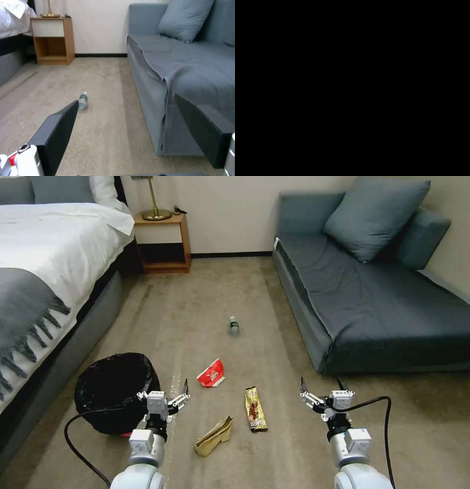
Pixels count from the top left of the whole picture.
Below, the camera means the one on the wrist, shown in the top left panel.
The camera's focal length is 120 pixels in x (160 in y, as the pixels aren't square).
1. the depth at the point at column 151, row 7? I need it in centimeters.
The depth is 155.4cm.
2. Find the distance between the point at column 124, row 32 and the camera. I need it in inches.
I'd say 70.8in.
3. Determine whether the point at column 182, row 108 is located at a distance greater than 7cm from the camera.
Yes.
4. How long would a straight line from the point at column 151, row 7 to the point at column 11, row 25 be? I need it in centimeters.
Approximately 155.0cm.
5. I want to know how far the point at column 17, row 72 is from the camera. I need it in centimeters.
About 134.8cm.
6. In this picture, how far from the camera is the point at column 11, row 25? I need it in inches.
45.0in, roughly.
